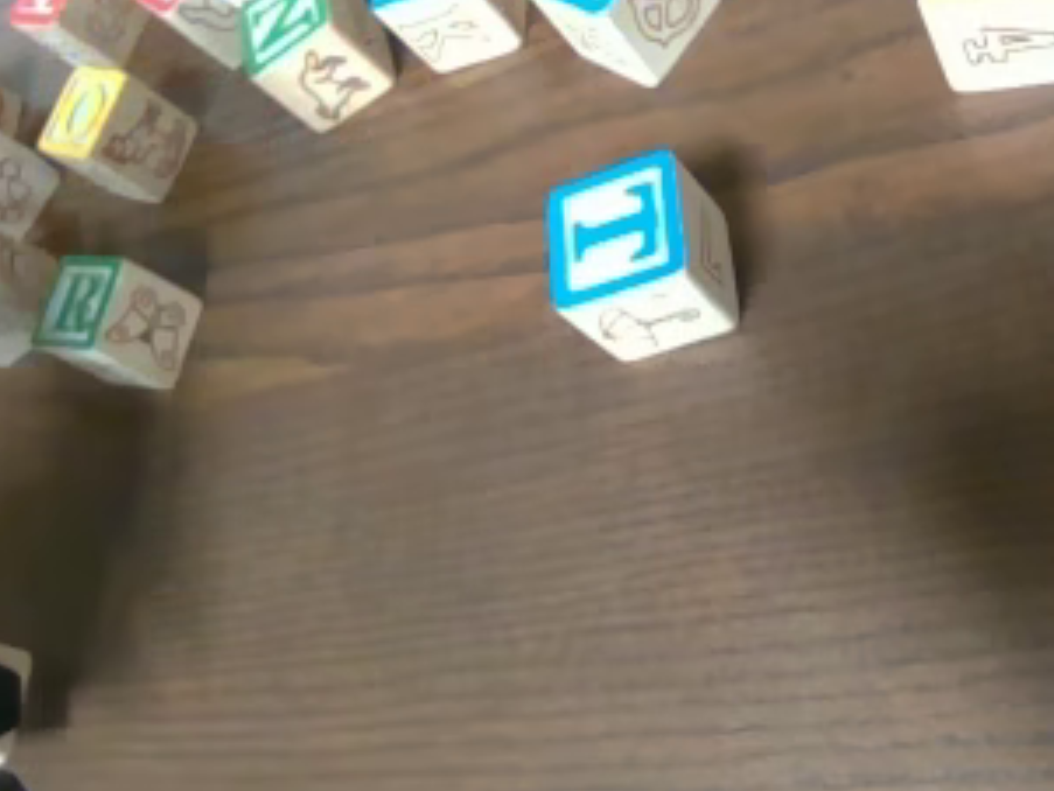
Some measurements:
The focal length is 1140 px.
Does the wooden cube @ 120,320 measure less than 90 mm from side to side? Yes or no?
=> Yes
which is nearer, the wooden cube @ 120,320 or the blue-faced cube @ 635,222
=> blue-faced cube
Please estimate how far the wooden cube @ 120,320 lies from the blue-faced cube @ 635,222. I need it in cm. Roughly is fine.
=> 16
